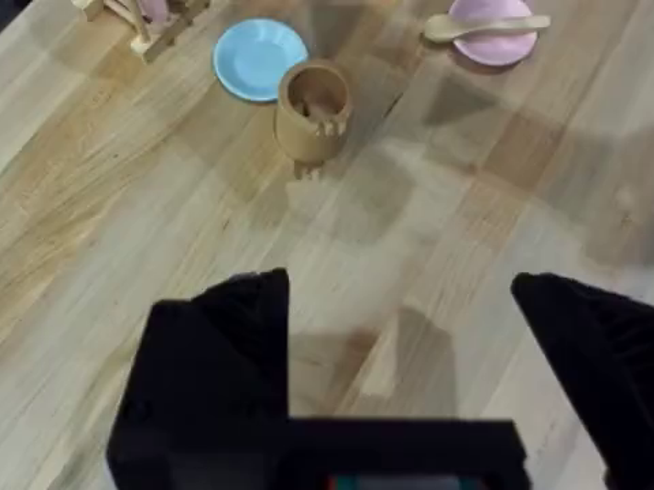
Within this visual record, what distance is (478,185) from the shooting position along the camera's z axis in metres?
0.416

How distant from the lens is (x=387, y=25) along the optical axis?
1.478ft

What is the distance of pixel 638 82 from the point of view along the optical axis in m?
0.461

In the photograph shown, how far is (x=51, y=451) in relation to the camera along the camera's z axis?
0.323 m

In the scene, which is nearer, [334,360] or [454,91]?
[334,360]

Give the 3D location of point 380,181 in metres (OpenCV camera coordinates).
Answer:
(0.043, -0.051, 0.408)

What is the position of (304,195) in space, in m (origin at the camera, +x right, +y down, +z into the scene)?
(-0.018, -0.040, 0.397)

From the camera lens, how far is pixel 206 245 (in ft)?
1.233

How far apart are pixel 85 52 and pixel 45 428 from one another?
0.302 metres

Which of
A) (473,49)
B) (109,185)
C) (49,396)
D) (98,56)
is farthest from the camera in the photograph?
(473,49)

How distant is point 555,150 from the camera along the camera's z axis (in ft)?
1.419

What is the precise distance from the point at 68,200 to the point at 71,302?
0.081 metres

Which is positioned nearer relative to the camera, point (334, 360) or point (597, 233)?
point (334, 360)

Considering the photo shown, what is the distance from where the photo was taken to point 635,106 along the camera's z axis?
453 millimetres

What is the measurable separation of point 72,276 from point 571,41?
1.544 ft

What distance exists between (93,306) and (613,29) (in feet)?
1.671

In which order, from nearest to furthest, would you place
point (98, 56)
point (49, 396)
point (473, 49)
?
point (49, 396), point (98, 56), point (473, 49)

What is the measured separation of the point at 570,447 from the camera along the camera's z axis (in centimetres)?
36.6

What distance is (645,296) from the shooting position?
0.405 m

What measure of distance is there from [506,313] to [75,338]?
320mm

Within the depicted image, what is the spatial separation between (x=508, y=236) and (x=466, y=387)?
12.4 cm

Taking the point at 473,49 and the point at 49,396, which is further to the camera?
the point at 473,49

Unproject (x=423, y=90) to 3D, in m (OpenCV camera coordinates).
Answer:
(0.082, -0.133, 0.434)
